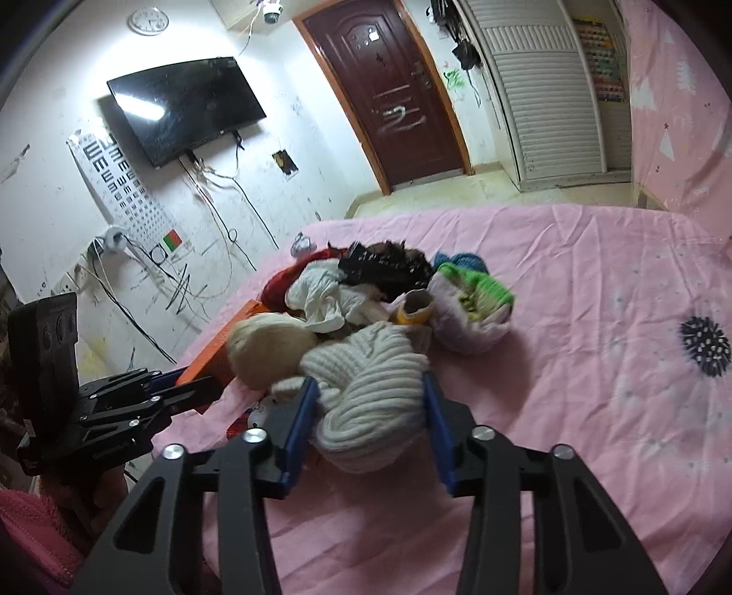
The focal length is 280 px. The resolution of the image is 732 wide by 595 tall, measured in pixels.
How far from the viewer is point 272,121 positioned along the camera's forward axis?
1578mm

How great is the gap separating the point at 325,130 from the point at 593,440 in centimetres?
277.0

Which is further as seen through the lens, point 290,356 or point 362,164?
point 362,164

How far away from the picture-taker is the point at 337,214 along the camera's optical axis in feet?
7.577

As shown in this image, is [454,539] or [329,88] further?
[329,88]

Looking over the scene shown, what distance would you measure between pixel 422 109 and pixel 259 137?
4.659 feet

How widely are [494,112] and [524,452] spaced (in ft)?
7.292

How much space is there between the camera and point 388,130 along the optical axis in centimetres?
214.9

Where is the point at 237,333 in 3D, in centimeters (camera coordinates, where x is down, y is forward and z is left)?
(1.2, 15.1, 7.6)

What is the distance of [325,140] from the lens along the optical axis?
2.256 meters

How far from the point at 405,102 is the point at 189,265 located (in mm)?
2151

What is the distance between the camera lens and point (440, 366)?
0.546 feet

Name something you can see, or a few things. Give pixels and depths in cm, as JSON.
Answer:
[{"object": "cream ribbed knit garment", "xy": [370, 388], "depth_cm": 11.0}]

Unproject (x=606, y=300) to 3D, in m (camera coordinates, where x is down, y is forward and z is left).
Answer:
(-0.009, 0.139, -0.163)

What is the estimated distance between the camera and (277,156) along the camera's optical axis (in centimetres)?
160.9

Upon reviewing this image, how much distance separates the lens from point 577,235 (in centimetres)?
18.9

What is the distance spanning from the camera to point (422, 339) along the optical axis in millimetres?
154

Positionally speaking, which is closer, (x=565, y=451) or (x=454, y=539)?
(x=565, y=451)
